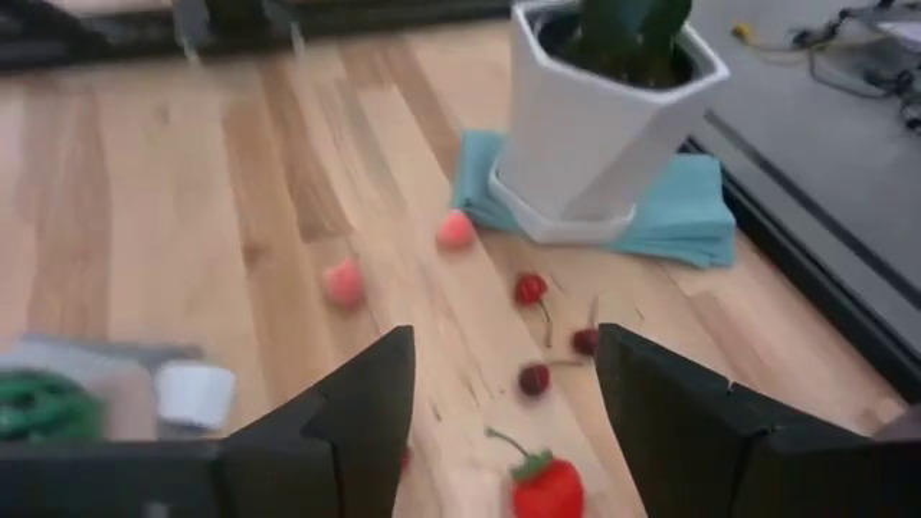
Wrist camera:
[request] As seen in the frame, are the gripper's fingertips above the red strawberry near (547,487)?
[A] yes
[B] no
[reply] [A]
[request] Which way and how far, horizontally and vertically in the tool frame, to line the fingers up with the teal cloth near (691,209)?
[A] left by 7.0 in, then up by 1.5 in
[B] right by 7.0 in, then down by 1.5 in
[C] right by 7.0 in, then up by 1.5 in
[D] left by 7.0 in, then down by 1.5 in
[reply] [B]
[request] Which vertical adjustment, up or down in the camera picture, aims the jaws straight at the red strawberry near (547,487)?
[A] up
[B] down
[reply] [B]
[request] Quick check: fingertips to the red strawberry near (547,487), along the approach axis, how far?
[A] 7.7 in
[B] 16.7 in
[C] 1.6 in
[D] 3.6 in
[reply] [D]
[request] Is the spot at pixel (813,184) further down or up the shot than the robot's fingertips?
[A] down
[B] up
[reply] [B]
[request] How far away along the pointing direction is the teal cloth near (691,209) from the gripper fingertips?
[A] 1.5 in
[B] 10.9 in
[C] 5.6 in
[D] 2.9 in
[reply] [B]
